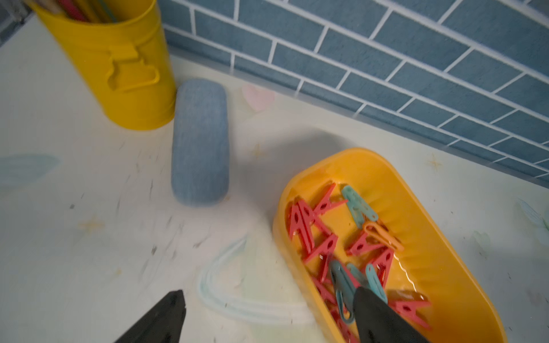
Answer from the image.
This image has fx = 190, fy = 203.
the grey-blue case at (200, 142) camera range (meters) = 0.212
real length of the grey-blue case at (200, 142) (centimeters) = 15.4
